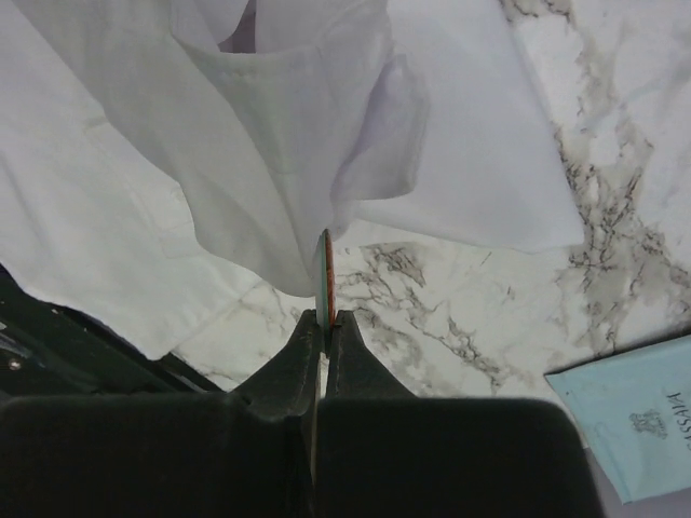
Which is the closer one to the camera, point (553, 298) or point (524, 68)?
point (524, 68)

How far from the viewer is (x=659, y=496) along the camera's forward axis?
426 mm

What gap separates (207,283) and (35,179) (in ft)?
0.403

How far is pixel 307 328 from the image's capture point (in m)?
0.119

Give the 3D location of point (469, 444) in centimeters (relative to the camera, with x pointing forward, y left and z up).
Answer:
(3.1, -0.9, -1.4)

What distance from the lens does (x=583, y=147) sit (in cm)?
25.1

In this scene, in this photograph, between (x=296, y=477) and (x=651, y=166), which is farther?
(x=651, y=166)

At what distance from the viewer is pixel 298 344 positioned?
106 mm

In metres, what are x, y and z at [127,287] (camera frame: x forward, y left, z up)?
(0.309, 0.162, -0.019)

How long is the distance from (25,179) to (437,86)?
0.252 meters

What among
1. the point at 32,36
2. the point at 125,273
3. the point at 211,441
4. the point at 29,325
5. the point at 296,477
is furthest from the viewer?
the point at 29,325

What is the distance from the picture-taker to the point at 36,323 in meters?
0.334

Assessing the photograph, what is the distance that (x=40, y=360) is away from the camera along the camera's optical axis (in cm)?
35.6

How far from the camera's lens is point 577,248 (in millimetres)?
293

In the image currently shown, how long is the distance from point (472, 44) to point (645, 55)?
0.094m

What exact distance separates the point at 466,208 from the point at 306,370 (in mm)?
194

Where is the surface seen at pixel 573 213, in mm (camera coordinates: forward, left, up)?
(266, -143, 30)

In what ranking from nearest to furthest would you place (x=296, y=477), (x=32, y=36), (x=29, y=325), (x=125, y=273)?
(x=296, y=477)
(x=32, y=36)
(x=125, y=273)
(x=29, y=325)

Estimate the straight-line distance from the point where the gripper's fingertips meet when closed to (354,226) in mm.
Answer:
136

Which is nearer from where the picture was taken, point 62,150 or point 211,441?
point 211,441

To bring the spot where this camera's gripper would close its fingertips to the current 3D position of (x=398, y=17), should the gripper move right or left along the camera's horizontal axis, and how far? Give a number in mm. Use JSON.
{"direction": "right", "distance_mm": 31}

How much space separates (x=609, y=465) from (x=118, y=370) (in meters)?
0.471

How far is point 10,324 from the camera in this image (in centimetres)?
33.4

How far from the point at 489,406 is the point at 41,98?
28.5cm

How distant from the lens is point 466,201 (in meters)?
0.254

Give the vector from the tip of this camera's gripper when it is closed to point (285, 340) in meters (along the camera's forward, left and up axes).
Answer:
(0.196, 0.045, -0.045)

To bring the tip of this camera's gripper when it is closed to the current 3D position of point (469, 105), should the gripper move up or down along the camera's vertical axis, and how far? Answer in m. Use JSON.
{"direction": "up", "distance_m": 0.104}
